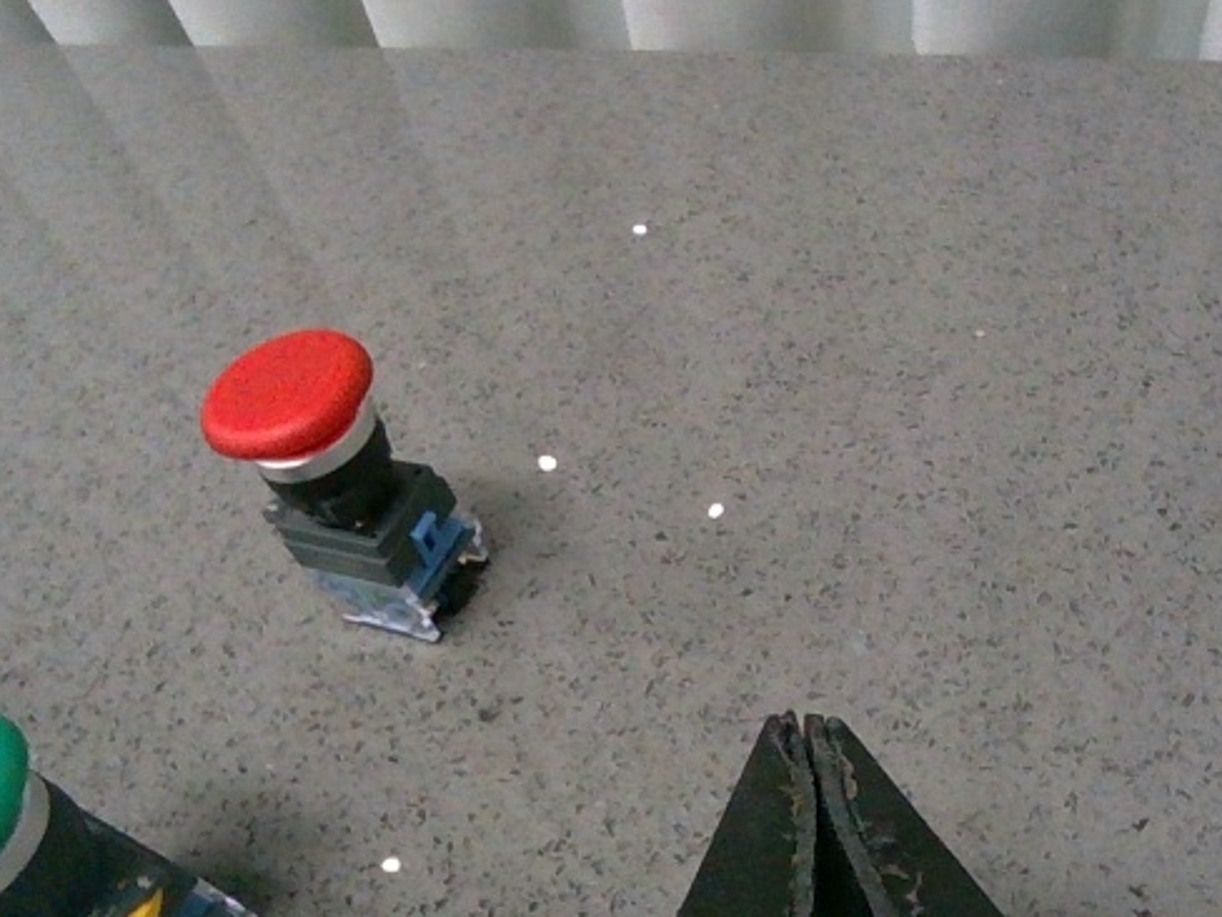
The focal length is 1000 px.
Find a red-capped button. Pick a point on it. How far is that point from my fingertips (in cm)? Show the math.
Where the fingertips would meet: at (765, 746), depth: about 10.0 cm
Red-capped button: at (289, 399), depth: about 21.2 cm
Ahead = object depth - fingertip depth = 21.2 - 10.0 = 11.2 cm
Right of the fingertips: about -9.3 cm
Down from the fingertips: about -4.9 cm
Total distance = sqrt(ahead^2 + right^2 + down^2) = sqrt(11.2^2 + (-9.3)^2 + (-4.9)^2) = 15.4 cm
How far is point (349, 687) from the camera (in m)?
0.26
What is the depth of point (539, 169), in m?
0.41
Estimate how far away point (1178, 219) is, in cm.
32.0
